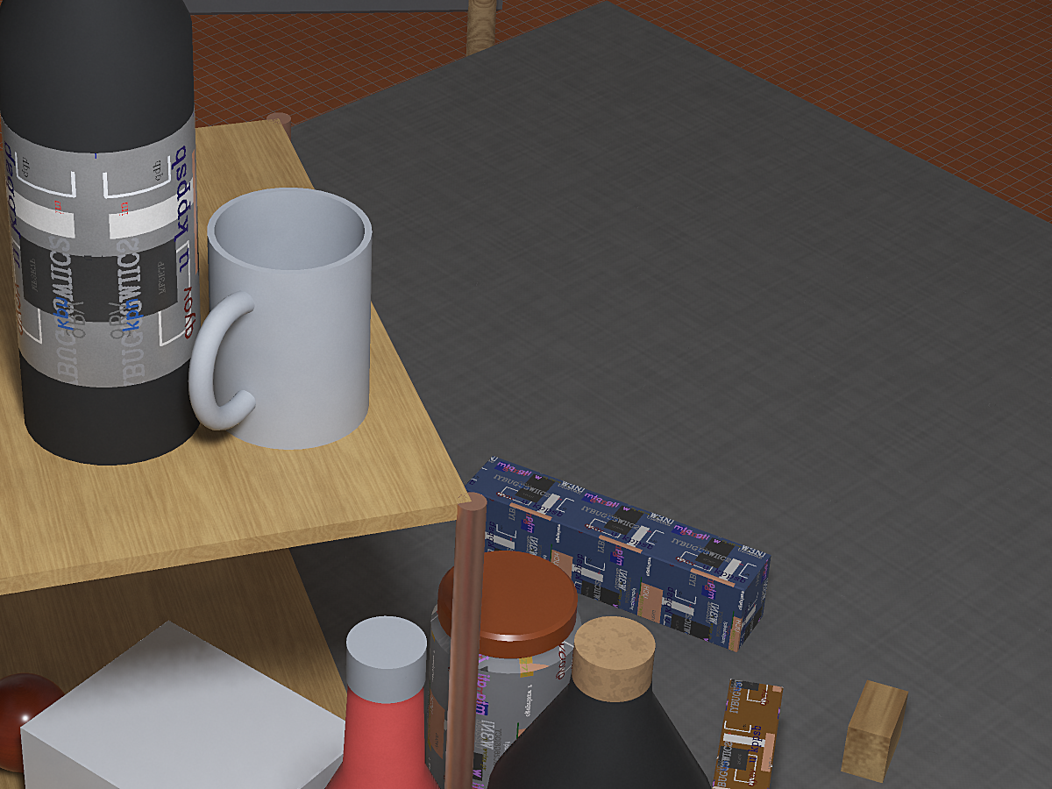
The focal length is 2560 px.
Q: Which is closest to the camera between the mug @ 285,320 and the block @ 874,731?
A: The mug.
Q: Which is closest to the camera between point 504,597 and point 1023,539?
A: Point 504,597.
Q: Which is closest to the camera between the box @ 627,553 and point 926,339?
A: The box @ 627,553.
Q: Which is closest to the camera between point 714,59 and point 410,769?
A: Point 410,769.
Q: Which is closest to the camera between point 580,94 and point 529,542?
A: Point 529,542.
Q: Estimate the distance that separates point 926,339 and the box @ 627,553. Roughly is fine.
A: 0.4 m.
Q: If you stretched a string from the block @ 874,731 straight to point 504,597, how long would it be? Roughly is fine.
A: 0.2 m.
